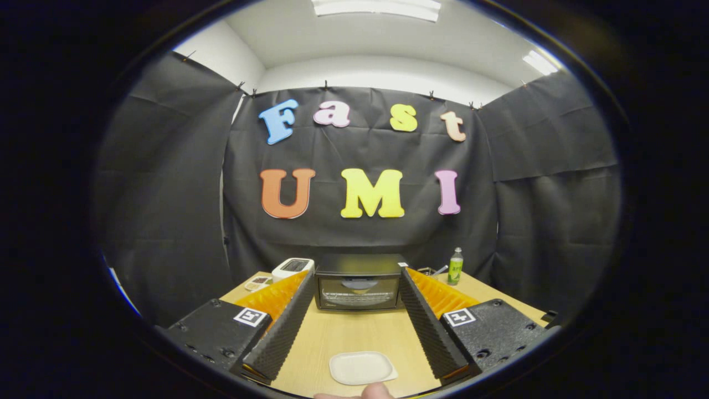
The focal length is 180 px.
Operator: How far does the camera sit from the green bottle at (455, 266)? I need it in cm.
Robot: Roughly 64.7cm from the viewpoint.
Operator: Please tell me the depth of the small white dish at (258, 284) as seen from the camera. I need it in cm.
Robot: The depth is 57.3cm.
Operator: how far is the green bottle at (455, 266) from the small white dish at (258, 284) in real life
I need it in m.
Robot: Around 0.845m, point to point.
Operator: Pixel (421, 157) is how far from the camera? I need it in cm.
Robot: It's 101.6cm away.
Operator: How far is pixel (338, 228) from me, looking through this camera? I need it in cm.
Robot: It's 88.7cm away.
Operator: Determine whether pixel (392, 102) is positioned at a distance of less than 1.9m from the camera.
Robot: yes
